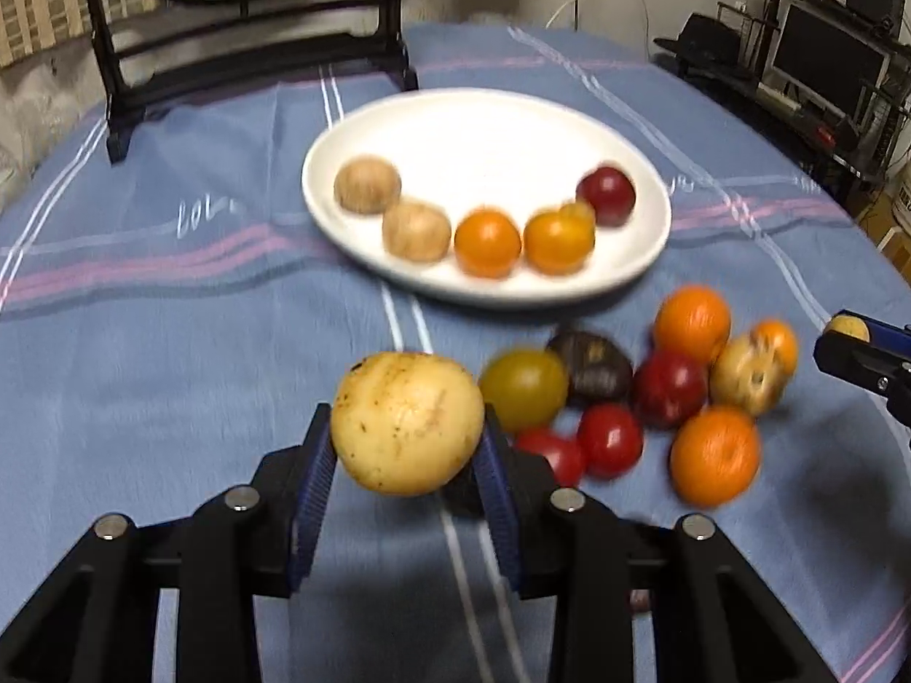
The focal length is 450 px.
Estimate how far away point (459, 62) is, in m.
0.508
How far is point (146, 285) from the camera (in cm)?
25.8
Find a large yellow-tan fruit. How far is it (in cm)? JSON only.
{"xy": [408, 415], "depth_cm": 9.6}
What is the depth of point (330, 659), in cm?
12.6
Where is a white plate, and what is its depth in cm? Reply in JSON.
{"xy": [465, 148], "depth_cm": 35.3}
